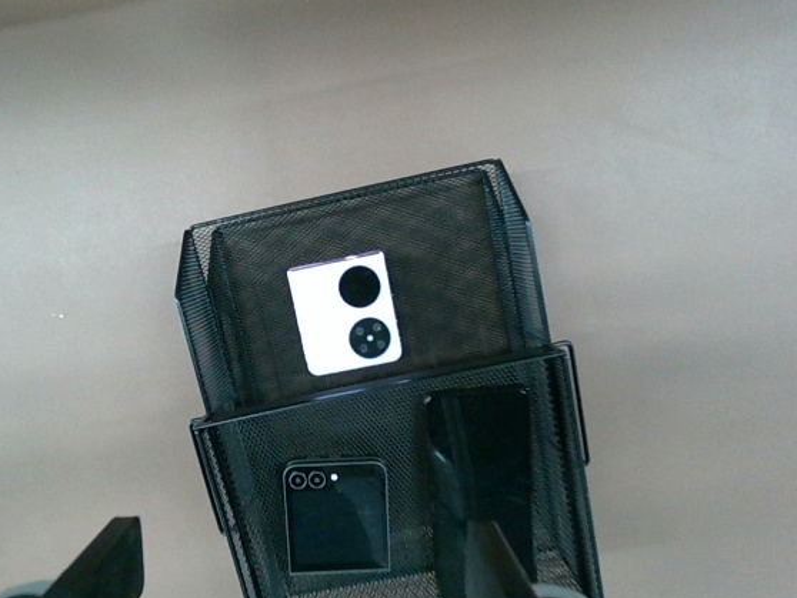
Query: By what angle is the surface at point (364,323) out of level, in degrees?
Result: 1°
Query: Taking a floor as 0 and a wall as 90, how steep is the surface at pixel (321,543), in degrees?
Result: 1°
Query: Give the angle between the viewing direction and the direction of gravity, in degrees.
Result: 6°
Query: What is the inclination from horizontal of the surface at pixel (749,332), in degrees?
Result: 0°
